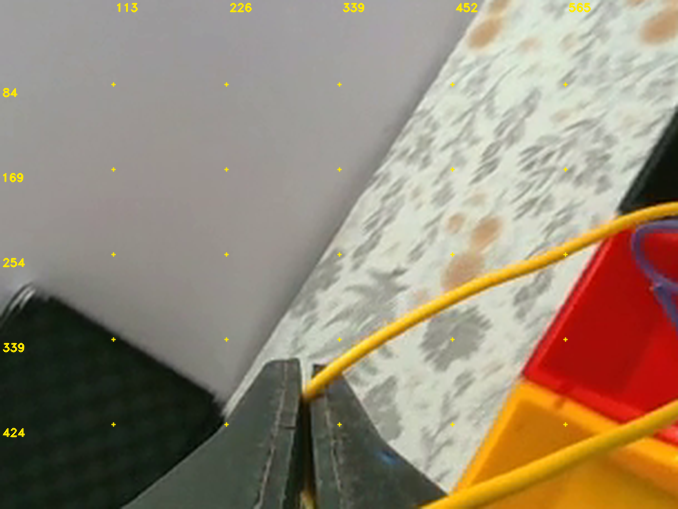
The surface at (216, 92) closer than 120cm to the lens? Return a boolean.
True
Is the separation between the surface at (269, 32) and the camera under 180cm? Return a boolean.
True
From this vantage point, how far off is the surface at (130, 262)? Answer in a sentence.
The camera sees the surface at (130, 262) at a depth of 74.4cm.
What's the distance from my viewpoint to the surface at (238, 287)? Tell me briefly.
The camera is separated from the surface at (238, 287) by 81.4cm.
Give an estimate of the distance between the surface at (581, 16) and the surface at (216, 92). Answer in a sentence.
The surface at (216, 92) lies at a distance from the surface at (581, 16) of about 33.8cm.
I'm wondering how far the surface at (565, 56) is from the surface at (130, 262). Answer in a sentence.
The surface at (565, 56) lies at a distance from the surface at (130, 262) of about 42.4cm.
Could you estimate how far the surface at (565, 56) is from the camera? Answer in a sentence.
In camera coordinates, the surface at (565, 56) has a depth of 78.5cm.
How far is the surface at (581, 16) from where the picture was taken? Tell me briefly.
The camera depth at the surface at (581, 16) is 80.2cm.
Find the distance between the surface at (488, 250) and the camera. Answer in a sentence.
The range from the camera to the surface at (488, 250) is 71.8cm.
